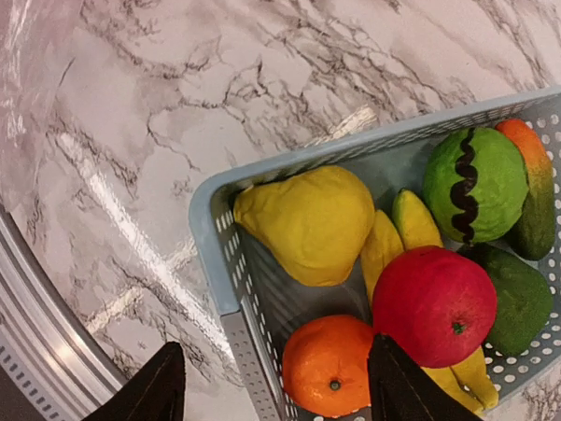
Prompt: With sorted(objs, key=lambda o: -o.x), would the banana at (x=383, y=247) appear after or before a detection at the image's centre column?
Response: before

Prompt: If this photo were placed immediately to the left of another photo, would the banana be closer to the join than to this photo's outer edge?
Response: yes

